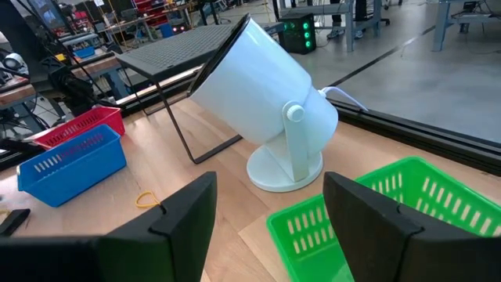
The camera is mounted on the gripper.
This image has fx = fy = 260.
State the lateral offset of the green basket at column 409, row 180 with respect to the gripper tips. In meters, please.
Right: 0.138 meters
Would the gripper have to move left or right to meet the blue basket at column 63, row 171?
Left
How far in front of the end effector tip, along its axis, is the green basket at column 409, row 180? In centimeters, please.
About 11.2 centimeters
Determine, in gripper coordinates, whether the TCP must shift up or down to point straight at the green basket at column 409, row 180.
Down
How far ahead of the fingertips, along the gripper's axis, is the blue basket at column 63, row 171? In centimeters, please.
About 24.5 centimeters
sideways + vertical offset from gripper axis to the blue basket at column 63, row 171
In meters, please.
Left: 0.294 meters, down: 0.124 meters
